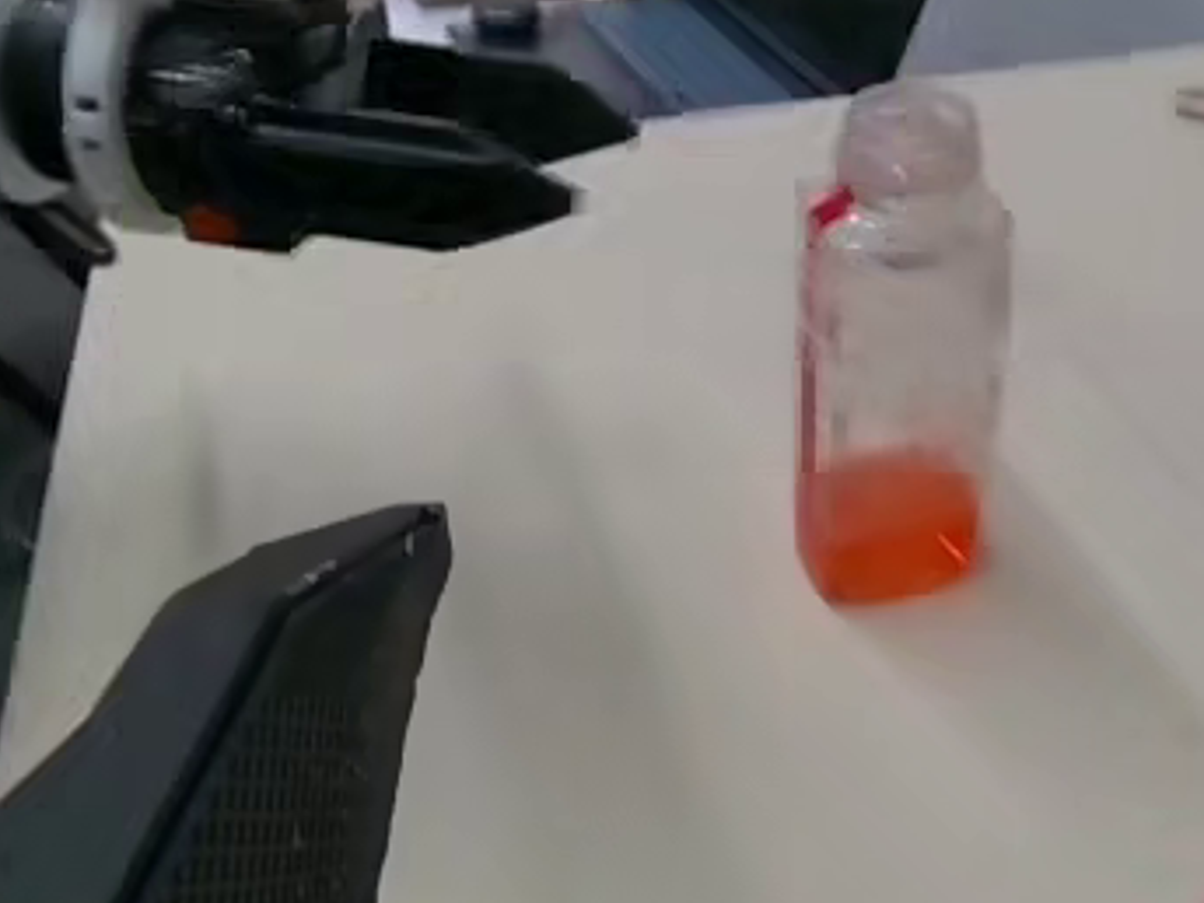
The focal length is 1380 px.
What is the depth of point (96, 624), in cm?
41.4
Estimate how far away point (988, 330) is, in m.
0.378
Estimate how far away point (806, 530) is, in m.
0.415
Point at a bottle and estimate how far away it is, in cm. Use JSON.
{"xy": [908, 239], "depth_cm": 35.3}
